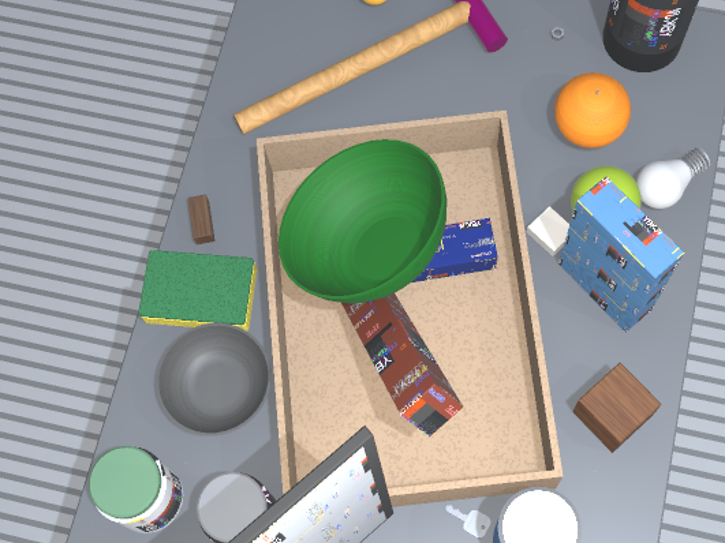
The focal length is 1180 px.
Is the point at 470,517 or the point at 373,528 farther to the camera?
the point at 470,517

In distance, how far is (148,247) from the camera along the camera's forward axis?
2077mm

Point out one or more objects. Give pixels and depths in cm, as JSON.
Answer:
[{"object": "can", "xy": [537, 534], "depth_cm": 104.5}, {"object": "bulb", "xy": [669, 178], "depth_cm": 121.2}, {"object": "hammer", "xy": [384, 51], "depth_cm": 130.8}, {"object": "jar", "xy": [231, 505], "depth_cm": 107.6}]

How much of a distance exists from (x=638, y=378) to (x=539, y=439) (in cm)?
12.0

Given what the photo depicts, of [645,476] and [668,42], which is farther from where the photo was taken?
[668,42]

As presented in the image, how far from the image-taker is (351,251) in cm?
119.9

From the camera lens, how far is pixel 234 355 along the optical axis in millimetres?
1223

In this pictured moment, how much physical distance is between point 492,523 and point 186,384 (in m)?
0.339

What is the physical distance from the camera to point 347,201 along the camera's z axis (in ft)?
3.972

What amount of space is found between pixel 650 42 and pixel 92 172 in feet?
3.896

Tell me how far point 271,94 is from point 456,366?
375mm

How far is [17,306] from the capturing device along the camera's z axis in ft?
6.746

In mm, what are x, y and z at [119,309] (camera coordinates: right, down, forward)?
(-418, 65, 2043)

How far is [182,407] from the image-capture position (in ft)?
3.945

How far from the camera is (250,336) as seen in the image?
3.935ft

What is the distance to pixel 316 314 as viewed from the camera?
1236 mm

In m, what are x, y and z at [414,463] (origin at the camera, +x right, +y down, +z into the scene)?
(0.052, 0.191, 1.179)

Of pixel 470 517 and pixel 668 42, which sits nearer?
pixel 470 517
